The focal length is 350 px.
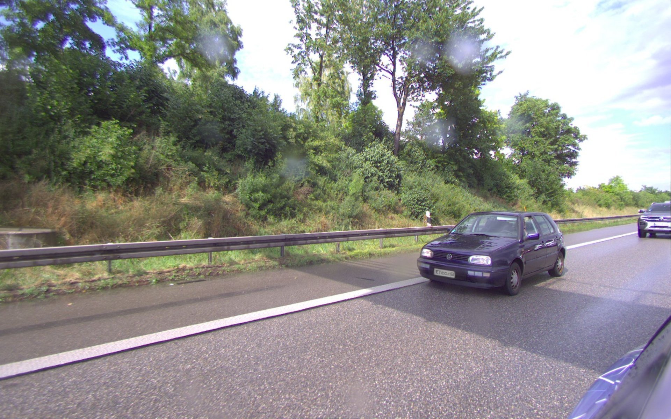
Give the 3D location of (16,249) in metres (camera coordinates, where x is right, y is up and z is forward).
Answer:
(-5.13, -0.69, 5.67)

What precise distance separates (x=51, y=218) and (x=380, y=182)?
46.7ft

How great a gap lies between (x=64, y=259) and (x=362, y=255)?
694cm

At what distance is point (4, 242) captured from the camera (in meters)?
6.87

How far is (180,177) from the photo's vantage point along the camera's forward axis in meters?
12.1

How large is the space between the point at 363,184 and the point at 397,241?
4.08 m

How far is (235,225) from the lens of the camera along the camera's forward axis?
11487 mm

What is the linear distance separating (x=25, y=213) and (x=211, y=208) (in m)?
4.63

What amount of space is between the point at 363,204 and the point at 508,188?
17503 millimetres

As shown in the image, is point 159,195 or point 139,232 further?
point 159,195

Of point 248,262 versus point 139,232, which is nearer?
point 248,262

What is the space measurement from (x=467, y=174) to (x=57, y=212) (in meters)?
24.7

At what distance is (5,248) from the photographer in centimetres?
683

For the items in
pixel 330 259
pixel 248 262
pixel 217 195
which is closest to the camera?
pixel 248 262

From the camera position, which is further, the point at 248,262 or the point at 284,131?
the point at 284,131

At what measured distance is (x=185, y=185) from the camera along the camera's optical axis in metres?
12.1

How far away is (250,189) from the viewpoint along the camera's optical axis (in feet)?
40.7

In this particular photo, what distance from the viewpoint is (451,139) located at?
27.2 m

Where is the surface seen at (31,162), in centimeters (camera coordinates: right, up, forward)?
(-827, 113, 957)

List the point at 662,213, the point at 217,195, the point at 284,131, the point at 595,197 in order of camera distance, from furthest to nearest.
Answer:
1. the point at 595,197
2. the point at 662,213
3. the point at 284,131
4. the point at 217,195

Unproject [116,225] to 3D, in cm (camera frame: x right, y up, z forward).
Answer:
(-578, -52, 935)

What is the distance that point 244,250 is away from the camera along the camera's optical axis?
28.7 feet

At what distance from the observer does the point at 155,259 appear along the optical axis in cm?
871
